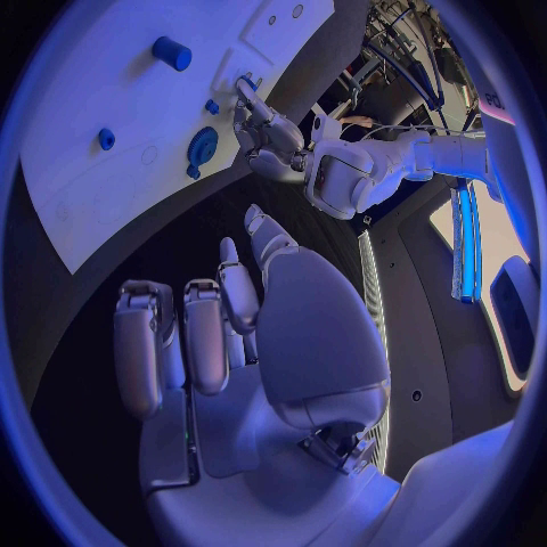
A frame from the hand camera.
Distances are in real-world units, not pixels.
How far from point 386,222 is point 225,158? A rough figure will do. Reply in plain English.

The segment joining point 225,158 and point 386,222 has a length of 3.1 m.

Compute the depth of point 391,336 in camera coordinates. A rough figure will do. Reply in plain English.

The distance between the camera and point 391,336 comes out to 1.2 m.

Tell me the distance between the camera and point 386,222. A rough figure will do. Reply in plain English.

The z-distance from the camera to point 386,222 is 2.3 m.

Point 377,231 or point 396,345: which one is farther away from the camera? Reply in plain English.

In terms of distance to the camera, between point 377,231 and point 396,345 the larger belongs to point 377,231.

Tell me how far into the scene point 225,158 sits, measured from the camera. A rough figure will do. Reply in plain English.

Point 225,158 lies at roughly 0.3 m from the camera.

